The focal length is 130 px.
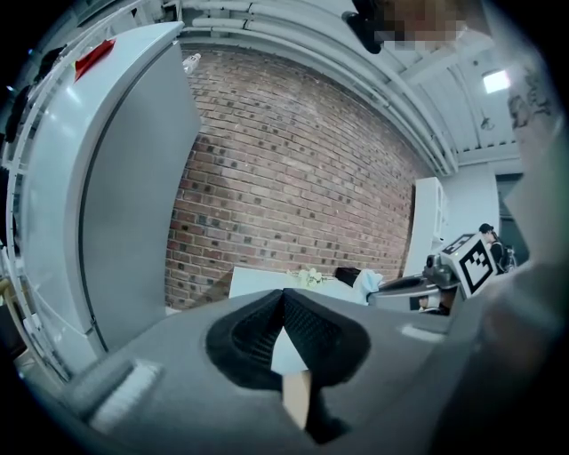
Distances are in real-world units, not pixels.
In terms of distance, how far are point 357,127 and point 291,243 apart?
3.915 ft

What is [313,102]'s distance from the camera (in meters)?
0.838

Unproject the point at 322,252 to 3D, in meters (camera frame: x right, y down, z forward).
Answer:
(0.271, 0.195, 0.923)

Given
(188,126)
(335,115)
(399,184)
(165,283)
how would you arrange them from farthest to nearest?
(399,184), (335,115), (165,283), (188,126)

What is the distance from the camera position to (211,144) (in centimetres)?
67.1

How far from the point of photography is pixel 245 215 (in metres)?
0.759

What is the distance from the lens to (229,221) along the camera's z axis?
2.413ft

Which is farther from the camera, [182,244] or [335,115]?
[335,115]

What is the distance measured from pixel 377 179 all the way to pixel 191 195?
1.456m

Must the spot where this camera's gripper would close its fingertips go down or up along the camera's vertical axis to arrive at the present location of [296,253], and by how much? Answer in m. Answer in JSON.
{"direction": "down", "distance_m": 0.132}

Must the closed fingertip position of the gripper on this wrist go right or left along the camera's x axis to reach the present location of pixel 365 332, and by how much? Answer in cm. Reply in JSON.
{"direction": "right", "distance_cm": 2.7}

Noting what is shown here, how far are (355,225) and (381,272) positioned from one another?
668mm

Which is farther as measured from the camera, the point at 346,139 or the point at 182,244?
the point at 346,139

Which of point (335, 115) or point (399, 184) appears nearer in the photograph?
point (335, 115)

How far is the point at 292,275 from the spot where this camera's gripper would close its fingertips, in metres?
0.760

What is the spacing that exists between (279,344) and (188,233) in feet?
2.324

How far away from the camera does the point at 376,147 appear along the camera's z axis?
41.41 inches

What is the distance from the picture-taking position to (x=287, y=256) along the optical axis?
33.45 inches

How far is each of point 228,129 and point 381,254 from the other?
1.626m

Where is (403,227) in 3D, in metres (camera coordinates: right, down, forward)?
(1.352, 0.029, 1.238)

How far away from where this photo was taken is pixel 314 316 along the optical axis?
6.6cm

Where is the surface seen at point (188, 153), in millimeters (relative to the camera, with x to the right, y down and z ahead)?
(-504, -384, 578)

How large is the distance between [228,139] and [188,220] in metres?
0.532

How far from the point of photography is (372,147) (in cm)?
103.6

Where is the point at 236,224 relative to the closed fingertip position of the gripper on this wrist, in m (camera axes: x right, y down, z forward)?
(-0.277, -0.059, 0.638)

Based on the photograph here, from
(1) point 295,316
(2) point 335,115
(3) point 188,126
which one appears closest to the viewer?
(1) point 295,316

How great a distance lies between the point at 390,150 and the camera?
112.7cm
